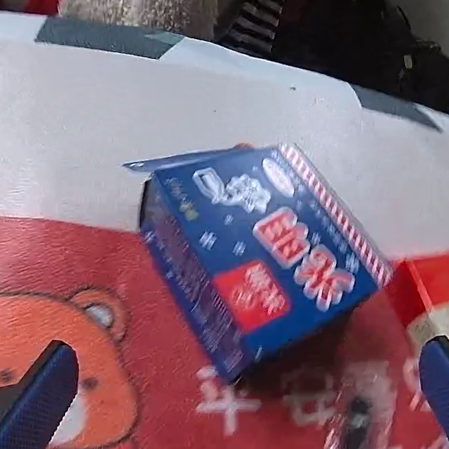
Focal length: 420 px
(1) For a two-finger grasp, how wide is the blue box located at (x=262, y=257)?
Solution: 0.08 meters.
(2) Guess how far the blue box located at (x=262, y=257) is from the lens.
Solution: 0.16 meters.
